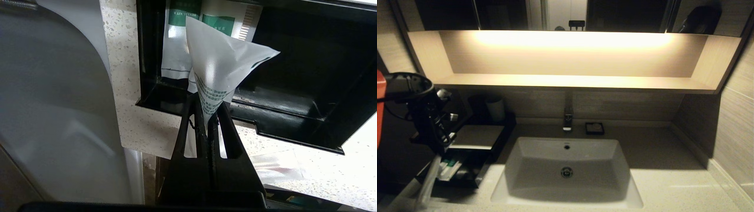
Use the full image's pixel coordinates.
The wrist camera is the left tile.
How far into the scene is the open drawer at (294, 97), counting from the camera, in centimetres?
Depth: 21.0 cm.
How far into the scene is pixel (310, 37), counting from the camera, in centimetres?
Depth: 17.2 cm.
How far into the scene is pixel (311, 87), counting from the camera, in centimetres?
Depth: 19.8 cm.
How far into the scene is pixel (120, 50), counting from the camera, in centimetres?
Depth: 22.7 cm.
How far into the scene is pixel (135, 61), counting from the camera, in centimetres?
Depth: 23.2 cm.
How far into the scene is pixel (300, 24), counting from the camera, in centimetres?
Depth: 16.8 cm.
